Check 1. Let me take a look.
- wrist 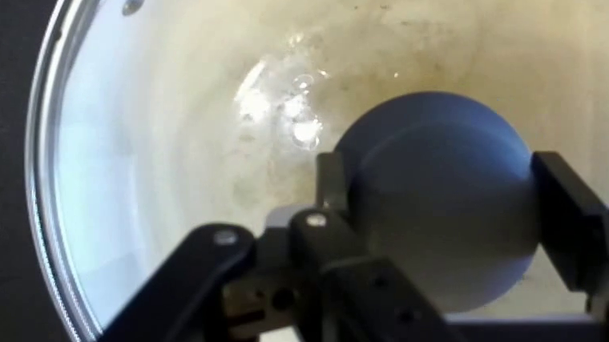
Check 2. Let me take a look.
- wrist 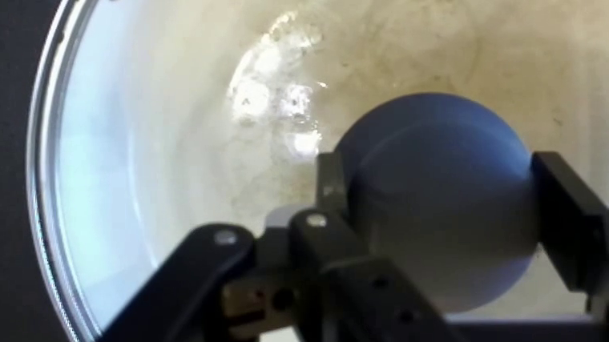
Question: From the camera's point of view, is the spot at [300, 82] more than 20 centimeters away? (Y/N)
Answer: Y

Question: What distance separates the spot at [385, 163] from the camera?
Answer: Approximately 16.1 centimeters

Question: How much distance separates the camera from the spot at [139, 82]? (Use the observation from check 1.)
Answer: Approximately 23.7 centimeters

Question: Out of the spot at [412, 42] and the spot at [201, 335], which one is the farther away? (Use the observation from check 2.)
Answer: The spot at [412, 42]

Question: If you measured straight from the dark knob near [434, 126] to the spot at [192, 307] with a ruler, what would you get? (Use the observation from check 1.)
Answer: Approximately 9.1 centimeters

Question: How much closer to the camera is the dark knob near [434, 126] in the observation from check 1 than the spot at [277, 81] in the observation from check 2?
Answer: 9.7 centimeters

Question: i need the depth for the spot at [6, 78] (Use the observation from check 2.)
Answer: Approximately 28.4 centimeters

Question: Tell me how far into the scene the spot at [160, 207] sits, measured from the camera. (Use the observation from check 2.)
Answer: Approximately 25.6 centimeters

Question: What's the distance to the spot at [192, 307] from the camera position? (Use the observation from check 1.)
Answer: Approximately 9.8 centimeters

